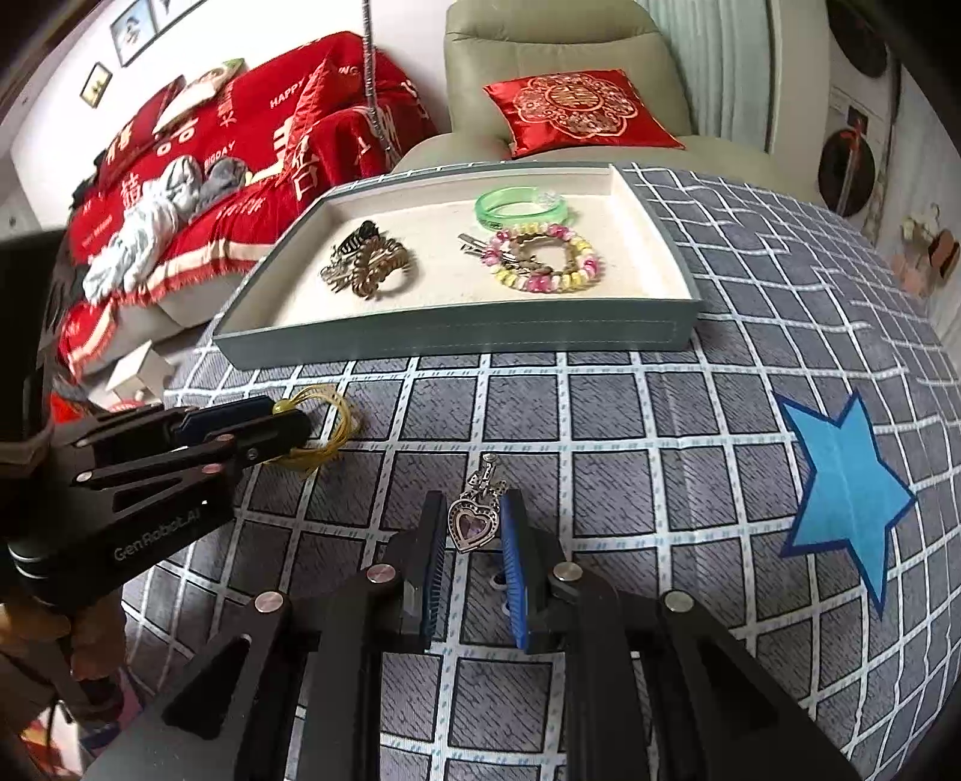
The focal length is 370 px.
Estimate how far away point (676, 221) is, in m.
0.252
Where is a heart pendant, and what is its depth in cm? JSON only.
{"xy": [472, 521], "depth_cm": 13.0}
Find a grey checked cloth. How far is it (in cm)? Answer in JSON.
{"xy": [665, 470], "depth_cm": 14.0}
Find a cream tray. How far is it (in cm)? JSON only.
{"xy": [635, 313], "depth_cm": 15.7}
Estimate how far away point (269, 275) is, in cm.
25.2
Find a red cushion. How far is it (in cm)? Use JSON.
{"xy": [582, 107], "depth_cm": 62.3}
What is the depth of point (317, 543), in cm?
14.6
